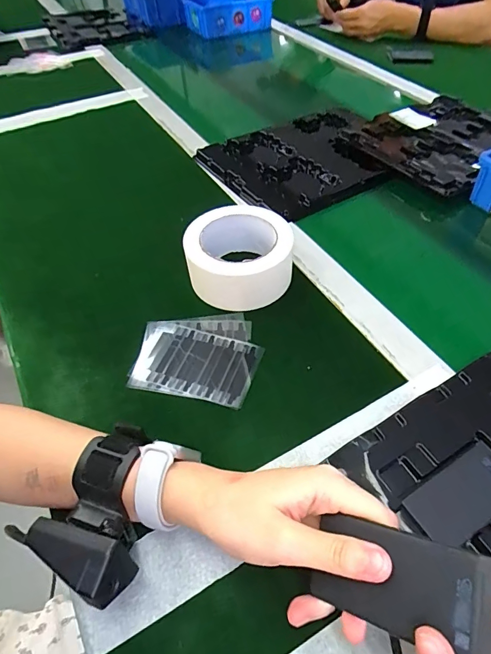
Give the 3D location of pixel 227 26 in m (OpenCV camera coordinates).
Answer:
(-0.045, -0.787, 1.080)

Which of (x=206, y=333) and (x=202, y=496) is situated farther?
(x=206, y=333)

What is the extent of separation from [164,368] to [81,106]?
25.41 inches

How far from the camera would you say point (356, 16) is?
3.192 feet

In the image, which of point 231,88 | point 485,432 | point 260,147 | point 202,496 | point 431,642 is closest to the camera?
point 431,642

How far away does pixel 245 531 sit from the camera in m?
0.21

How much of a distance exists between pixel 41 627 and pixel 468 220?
0.69 meters

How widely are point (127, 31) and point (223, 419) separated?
1.11 m

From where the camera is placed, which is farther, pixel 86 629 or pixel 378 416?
pixel 378 416

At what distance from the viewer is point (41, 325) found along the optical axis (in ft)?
1.43

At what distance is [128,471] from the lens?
25.7cm

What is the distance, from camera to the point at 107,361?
0.39 metres

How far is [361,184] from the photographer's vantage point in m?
0.56

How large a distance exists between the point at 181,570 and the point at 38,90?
96.0 cm

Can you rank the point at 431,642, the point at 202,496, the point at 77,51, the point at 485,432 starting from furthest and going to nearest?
the point at 77,51 → the point at 485,432 → the point at 202,496 → the point at 431,642

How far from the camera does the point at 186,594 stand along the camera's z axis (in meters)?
0.26

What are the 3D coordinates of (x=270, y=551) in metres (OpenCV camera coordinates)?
(0.013, 0.115, 0.201)

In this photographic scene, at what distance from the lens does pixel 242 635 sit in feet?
0.81

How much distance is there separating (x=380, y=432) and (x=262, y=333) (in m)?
0.15

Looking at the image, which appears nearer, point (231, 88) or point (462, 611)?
point (462, 611)

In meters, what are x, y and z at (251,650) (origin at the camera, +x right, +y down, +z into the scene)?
(0.004, 0.199, 0.240)

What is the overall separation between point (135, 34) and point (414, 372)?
110.3 cm

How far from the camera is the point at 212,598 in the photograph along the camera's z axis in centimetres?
26.0
